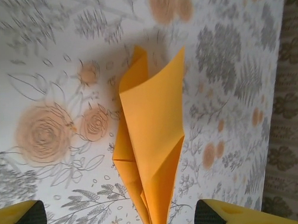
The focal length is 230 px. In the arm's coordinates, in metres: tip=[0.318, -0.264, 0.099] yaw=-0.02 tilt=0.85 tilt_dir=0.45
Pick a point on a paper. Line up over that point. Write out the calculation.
Paper: pixel (152, 155)
Where the gripper would land: (32, 171)
Gap right in the picture ≈ 0.102 m
Gap up in the picture ≈ -0.004 m
Picture right, in the arm's axes = (cos(yaw), sin(yaw)) = (cos(-0.02), sin(-0.02)) = (1.000, -0.020)
Picture up, in the arm's axes = (-sin(yaw), cos(yaw)) = (0.020, 1.000)
Move = gap right × picture right + gap up × picture up = 0.102 × (1.000, -0.020) + (-0.004) × (0.020, 1.000) = (0.102, -0.006) m
New position = tip + move = (0.318, -0.264) + (0.102, -0.006) = (0.420, -0.270) m
Length of the move = √(0.102² + (-0.006)²) = 0.102 m
Lined up before the move (within 0.02 m)? 0.102 ≥ 0.02, so no
